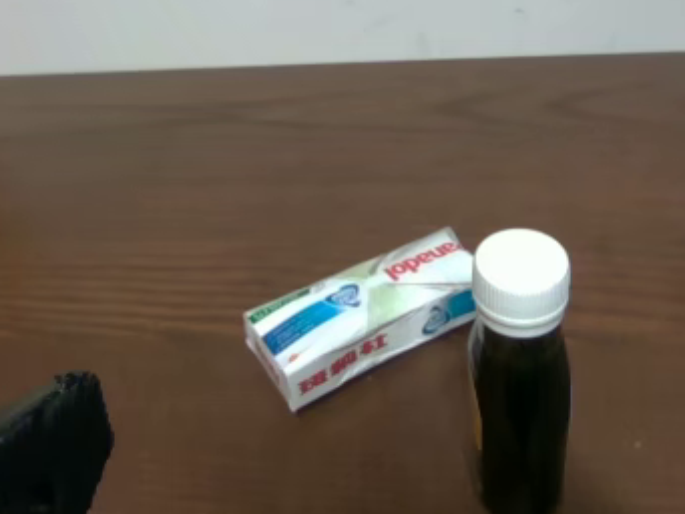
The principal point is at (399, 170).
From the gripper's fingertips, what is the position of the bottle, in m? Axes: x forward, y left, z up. (0.105, -0.037, -0.026)
